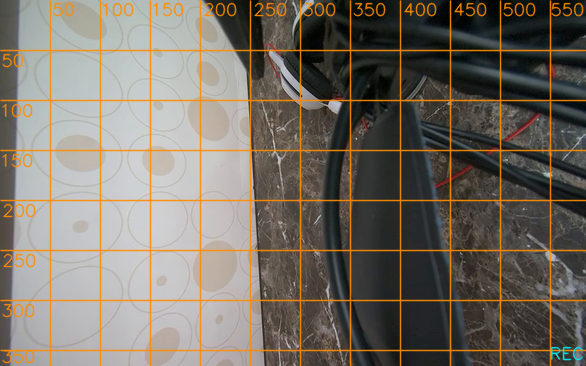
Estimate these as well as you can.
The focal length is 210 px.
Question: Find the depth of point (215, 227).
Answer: 0.492 meters

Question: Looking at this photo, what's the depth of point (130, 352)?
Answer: 0.357 meters

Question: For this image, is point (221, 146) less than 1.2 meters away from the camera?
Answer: Yes

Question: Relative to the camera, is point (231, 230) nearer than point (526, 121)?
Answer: No

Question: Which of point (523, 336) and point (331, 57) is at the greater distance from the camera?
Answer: Point (523, 336)

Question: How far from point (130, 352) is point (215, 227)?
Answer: 0.244 meters

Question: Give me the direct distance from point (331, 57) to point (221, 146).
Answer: 0.492 meters

